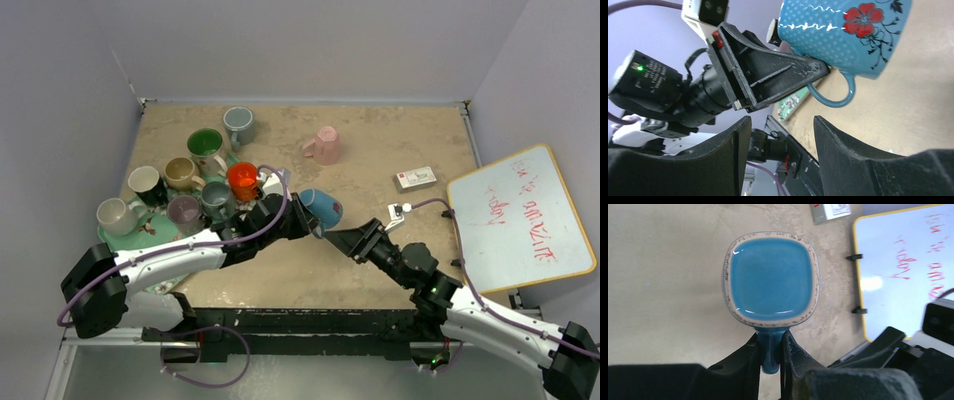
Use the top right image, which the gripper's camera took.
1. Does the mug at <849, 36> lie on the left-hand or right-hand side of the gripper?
right
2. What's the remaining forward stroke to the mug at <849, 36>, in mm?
about 45mm
